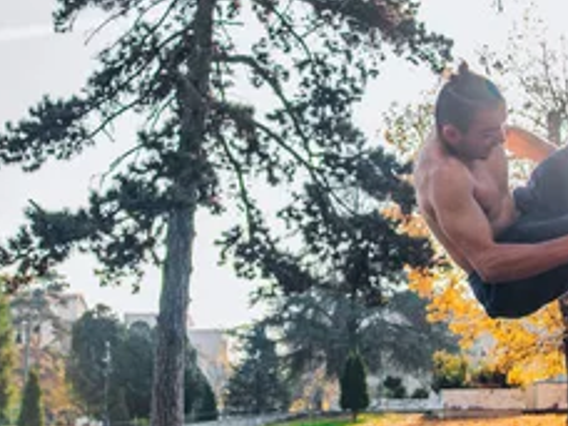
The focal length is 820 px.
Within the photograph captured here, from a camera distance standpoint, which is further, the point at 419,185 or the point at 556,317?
the point at 556,317

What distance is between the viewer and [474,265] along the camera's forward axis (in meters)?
3.65

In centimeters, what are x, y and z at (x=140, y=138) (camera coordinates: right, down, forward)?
(-263, -138, 1525)

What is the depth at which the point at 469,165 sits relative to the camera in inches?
151

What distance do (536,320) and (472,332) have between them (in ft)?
7.34

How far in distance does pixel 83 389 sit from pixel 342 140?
52.6 meters

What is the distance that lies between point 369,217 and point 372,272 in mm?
1025

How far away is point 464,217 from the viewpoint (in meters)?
3.62

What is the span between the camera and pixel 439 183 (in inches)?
145

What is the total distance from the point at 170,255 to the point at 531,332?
11.8m

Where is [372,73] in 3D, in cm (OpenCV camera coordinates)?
(175, -274, 1607)

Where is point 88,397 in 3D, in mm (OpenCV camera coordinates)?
(-14623, 13852, 62380)

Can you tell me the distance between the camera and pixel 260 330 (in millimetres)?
51206

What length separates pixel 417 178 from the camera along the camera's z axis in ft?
12.5

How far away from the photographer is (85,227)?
15.0m

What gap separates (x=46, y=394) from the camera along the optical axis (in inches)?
2803

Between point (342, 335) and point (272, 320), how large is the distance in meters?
4.37

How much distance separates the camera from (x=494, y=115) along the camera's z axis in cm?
371

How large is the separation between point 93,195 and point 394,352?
122 ft
